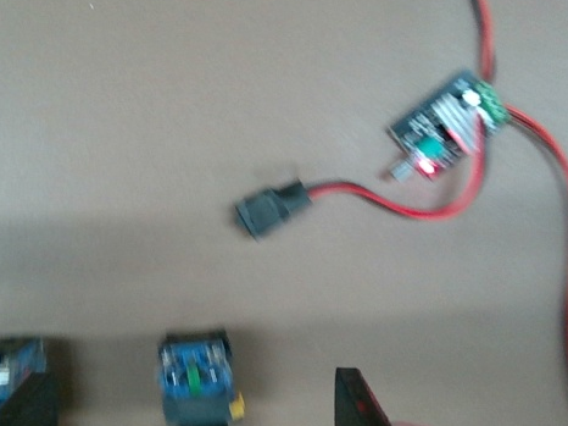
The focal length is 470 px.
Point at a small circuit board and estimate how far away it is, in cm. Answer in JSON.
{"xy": [436, 132], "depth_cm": 23.9}
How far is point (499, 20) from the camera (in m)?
0.246
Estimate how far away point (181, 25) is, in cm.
24.8
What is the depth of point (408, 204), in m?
0.249
